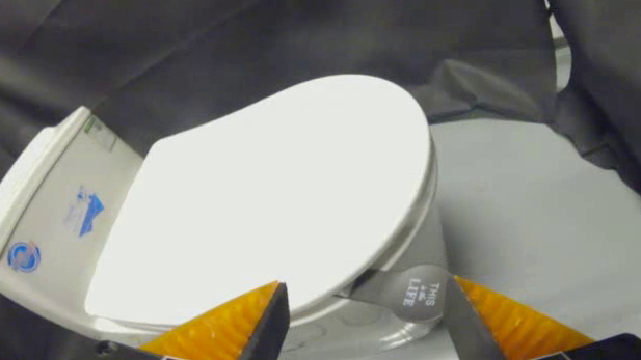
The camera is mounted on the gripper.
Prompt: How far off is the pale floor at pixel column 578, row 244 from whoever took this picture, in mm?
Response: 469

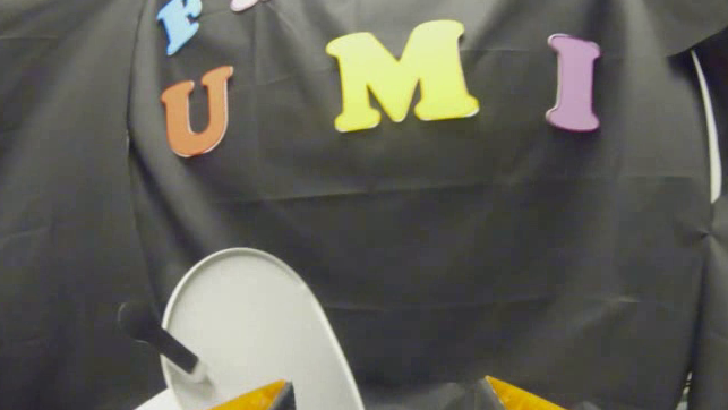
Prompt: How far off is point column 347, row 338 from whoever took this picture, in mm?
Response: 1163

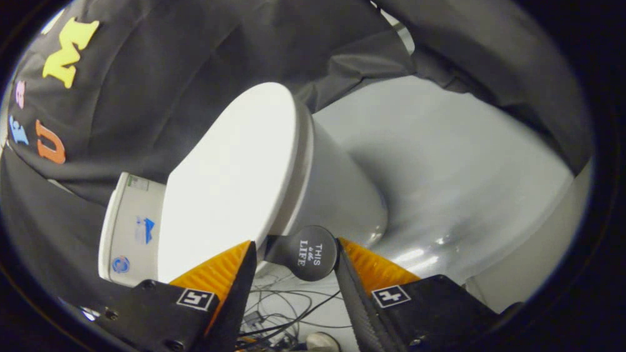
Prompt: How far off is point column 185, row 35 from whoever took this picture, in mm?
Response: 464

